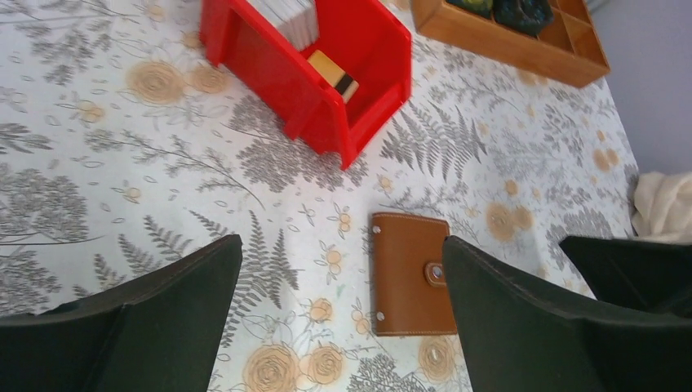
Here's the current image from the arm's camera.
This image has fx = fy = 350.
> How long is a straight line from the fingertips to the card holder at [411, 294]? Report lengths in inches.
My estimate: 6.6 inches.
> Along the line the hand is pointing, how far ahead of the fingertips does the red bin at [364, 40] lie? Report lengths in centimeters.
24.1 centimeters forward.
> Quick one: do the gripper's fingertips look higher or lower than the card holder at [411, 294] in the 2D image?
The gripper's fingertips are higher in the 2D image.
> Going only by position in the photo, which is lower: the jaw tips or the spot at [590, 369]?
The spot at [590, 369] is lower in the photo.
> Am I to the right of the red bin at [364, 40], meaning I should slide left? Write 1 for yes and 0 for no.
0
